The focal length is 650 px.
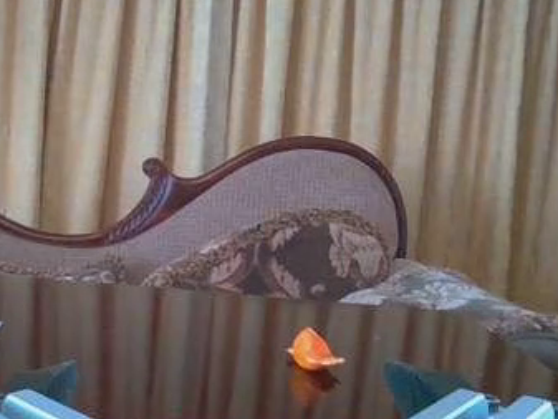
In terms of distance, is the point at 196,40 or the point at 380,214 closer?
the point at 380,214

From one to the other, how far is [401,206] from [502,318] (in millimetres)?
877

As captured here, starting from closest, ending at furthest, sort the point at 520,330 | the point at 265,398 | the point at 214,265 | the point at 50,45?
the point at 265,398 → the point at 520,330 → the point at 214,265 → the point at 50,45

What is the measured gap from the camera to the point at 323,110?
2.646m

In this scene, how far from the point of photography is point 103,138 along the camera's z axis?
2496mm

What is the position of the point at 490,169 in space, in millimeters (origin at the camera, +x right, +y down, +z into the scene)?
(845, -160, 2730)

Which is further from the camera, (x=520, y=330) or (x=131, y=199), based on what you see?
(x=131, y=199)

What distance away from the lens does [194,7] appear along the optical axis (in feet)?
8.210

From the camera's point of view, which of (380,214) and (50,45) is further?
(50,45)

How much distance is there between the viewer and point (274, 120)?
2591mm

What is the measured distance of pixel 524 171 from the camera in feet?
9.033

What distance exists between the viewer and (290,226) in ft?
5.977

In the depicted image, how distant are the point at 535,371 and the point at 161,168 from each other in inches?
59.75

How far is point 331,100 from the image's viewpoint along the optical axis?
8.670ft

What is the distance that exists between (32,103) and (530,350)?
196.8 cm

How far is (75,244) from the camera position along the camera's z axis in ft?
6.496

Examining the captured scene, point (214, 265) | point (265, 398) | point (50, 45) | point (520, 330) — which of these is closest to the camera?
point (265, 398)

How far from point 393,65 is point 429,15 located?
0.756ft

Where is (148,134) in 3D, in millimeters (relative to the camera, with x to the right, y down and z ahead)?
(-516, -294, 2521)

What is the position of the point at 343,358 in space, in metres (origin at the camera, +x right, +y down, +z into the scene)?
(0.061, 0.144, 0.634)

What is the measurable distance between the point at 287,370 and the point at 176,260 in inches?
50.99

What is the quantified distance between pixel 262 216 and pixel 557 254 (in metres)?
1.450

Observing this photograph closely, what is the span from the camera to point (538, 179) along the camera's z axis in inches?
110.33
